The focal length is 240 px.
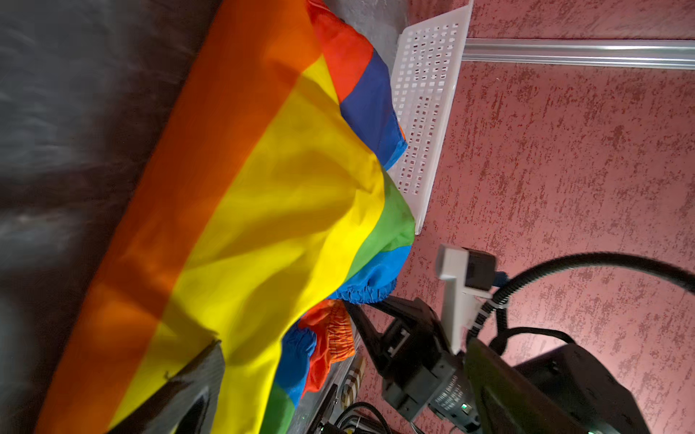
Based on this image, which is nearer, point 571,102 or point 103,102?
point 103,102

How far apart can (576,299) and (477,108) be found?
47.1 cm

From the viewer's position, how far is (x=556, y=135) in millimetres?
540

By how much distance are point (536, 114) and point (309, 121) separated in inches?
25.65

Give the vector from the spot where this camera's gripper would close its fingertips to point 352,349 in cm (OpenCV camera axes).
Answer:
(0.9, 8.4, 16.9)

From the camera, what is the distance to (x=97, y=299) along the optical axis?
85 mm

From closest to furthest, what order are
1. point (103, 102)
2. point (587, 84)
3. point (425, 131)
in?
point (103, 102) < point (425, 131) < point (587, 84)

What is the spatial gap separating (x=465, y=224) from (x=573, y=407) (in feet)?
1.610

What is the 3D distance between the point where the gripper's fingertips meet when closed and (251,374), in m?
0.045

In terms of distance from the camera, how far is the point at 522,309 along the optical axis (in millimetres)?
597

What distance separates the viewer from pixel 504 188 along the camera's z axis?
0.584 meters

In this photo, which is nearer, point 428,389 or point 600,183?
point 428,389

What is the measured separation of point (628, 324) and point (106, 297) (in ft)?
2.788

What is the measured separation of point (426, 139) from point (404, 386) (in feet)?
0.952

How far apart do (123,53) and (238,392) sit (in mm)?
133

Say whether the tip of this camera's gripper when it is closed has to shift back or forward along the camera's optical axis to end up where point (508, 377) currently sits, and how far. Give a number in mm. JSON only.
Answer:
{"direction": "back", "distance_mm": 21}

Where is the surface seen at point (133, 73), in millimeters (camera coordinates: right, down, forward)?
(-81, -51, 93)

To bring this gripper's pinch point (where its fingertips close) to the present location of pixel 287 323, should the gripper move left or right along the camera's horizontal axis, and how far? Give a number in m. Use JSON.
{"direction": "left", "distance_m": 0.026}

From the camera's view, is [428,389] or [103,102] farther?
[428,389]

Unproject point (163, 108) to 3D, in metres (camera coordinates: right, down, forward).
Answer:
(-0.078, -0.043, 0.105)

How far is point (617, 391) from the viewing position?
0.186 meters

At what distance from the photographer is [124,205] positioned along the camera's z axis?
10.1 cm

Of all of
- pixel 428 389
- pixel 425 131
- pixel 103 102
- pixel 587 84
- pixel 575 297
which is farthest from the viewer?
pixel 575 297

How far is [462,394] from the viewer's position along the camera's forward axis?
20.9 centimetres

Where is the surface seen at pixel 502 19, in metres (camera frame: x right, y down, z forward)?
(0.303, -0.354, 0.470)

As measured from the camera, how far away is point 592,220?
53.2 centimetres

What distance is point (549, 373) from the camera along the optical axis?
0.602ft
